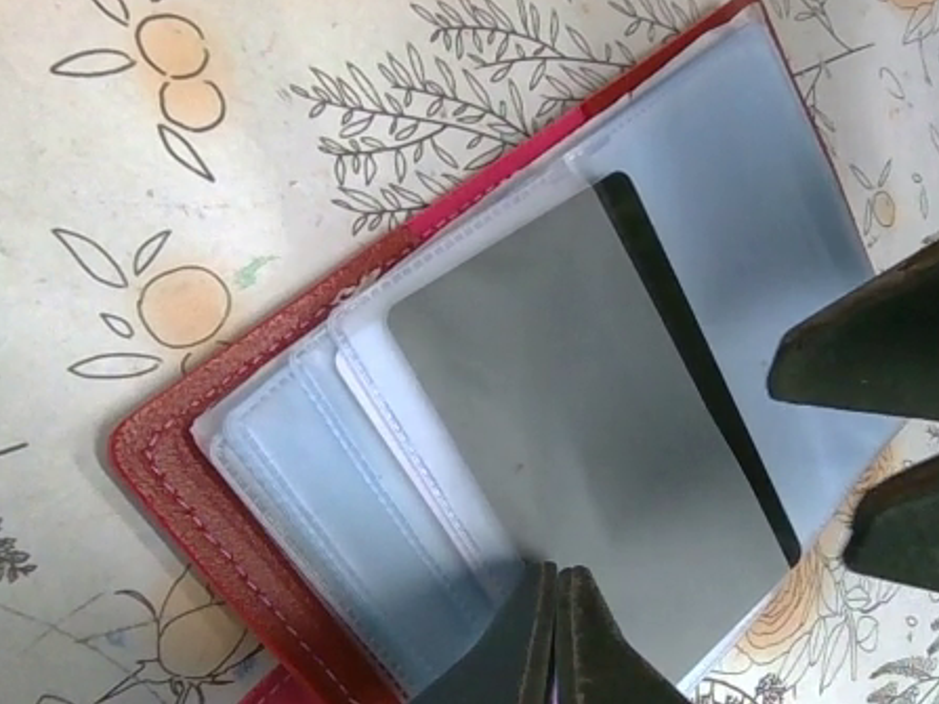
[request] If a crop mistakenly cut the part of the red cover at 192,507 out of the photo, which half was removed, left or right?
[reply] Left
[request] To slide the red cover at 192,507 to the nearest side edge of the photo, which way should it move, right or left?
[reply] Left
